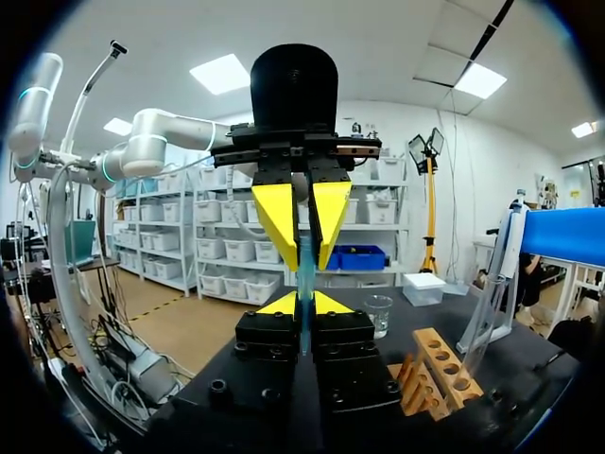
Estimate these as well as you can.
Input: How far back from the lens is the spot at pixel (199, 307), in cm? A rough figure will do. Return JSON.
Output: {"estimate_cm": 186}
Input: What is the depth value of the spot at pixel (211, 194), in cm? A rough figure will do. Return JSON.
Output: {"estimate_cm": 252}
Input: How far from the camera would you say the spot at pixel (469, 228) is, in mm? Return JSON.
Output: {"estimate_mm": 2030}
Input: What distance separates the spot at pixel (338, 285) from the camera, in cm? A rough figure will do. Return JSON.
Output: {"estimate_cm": 207}
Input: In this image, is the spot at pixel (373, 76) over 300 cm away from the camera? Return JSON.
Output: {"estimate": false}
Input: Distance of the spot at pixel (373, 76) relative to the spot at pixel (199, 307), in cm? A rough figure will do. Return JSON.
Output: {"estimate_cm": 329}
